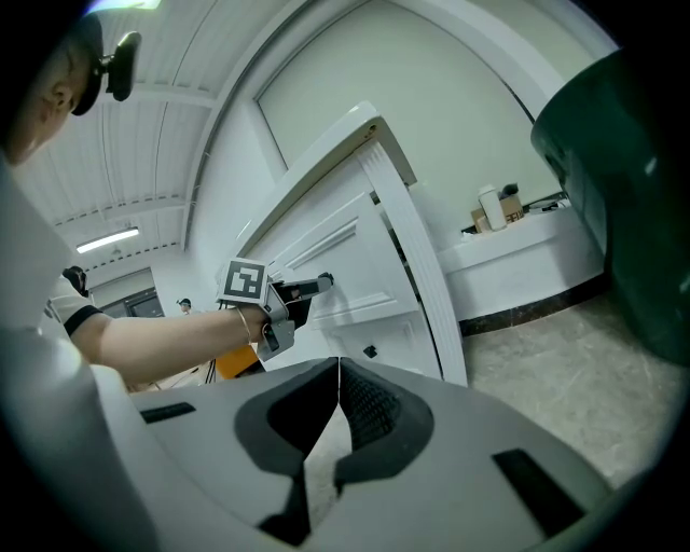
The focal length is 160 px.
black knob (x, y) = x=369, y=353
lens-to-spot at x=261, y=176 distance (cm) = 104.9
